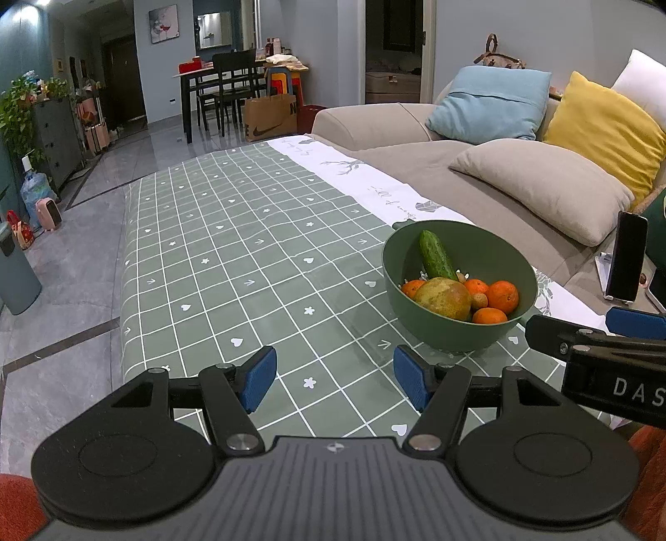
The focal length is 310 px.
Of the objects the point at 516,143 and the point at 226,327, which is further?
the point at 516,143

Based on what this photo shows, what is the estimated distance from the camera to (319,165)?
31.15 inches

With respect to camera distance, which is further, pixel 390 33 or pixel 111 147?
pixel 390 33

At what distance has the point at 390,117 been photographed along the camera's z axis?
1041mm

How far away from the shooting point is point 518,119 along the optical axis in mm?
830

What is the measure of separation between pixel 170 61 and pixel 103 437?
5.195 metres

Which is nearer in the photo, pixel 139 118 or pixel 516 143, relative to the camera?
pixel 516 143

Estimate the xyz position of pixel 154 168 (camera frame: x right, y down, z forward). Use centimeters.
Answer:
(-153.0, -92.6, 219.6)

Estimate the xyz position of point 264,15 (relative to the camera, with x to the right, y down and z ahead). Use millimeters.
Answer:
(-907, -3371, 2844)

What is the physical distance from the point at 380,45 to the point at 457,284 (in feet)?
16.585

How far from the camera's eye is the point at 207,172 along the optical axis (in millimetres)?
795

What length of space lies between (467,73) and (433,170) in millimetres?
698

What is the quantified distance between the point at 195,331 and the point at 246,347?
79mm

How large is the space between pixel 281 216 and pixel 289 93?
8.217 feet

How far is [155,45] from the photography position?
3.033 m

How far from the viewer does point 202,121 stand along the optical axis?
3.264 meters

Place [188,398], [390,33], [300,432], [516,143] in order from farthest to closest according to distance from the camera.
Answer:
[390,33]
[516,143]
[300,432]
[188,398]

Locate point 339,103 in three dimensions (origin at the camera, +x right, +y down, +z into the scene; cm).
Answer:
(4.3, -148.2, 234.2)

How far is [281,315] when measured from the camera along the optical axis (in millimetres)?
392

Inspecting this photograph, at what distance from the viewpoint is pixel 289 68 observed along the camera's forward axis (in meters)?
2.336

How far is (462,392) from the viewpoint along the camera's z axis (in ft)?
0.263

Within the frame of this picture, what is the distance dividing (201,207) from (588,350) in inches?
27.21

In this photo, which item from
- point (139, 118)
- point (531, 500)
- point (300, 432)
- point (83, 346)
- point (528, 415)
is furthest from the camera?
point (139, 118)
